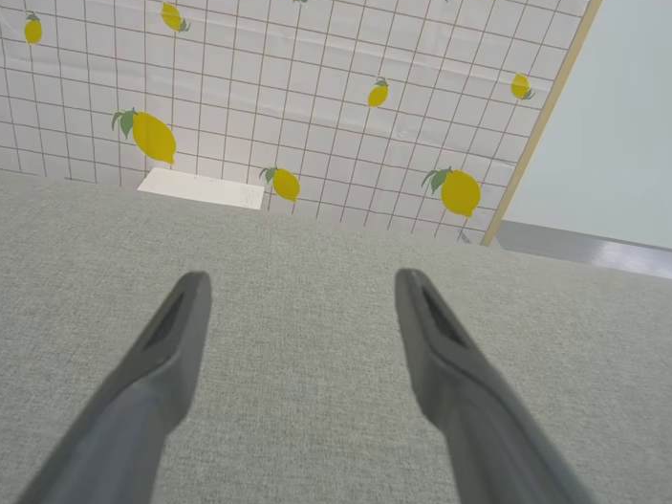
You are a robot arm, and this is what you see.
farther from viewpoint the lemon-patterned wall at <209, 50> vs the surface at <54, 431>: the lemon-patterned wall at <209, 50>
closest to lens, the surface at <571, 322> or the surface at <575, 427>: the surface at <575, 427>
the surface at <392, 76> depth (from camera): 78.9 centimetres
the surface at <575, 427>–the lemon-patterned wall at <209, 50> distance: 72.6 centimetres
the surface at <375, 345> vs the surface at <274, 142> closest: the surface at <375, 345>
the surface at <587, 190> depth from viewpoint: 110.1 centimetres
